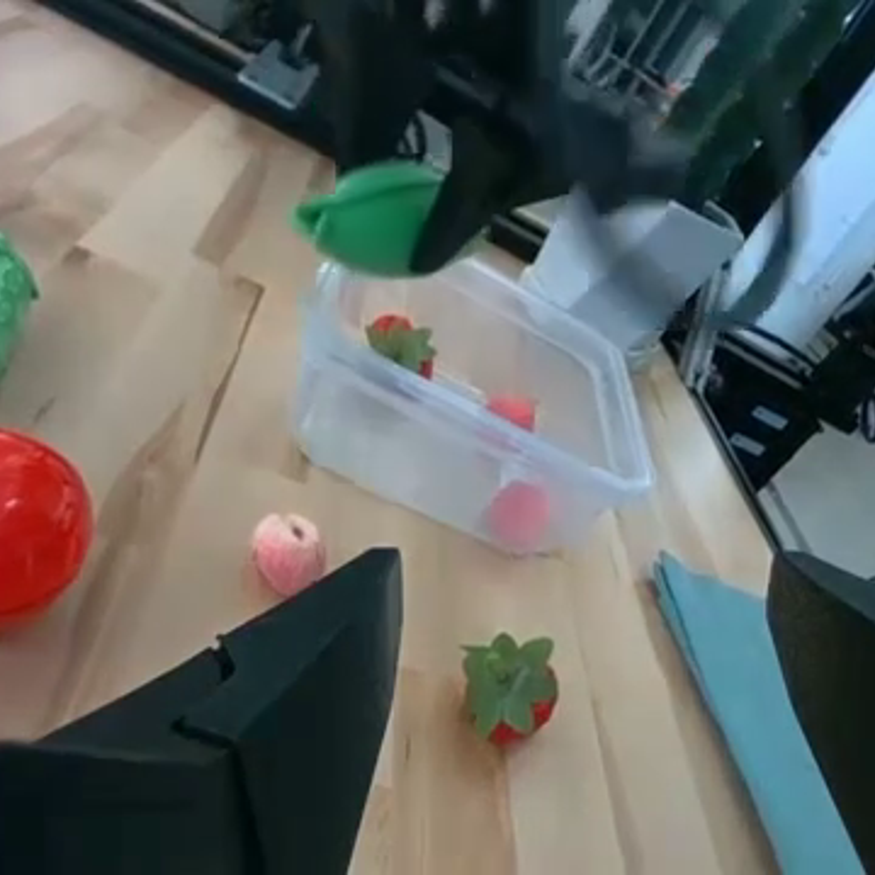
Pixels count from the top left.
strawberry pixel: (509, 684)
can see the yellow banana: 0
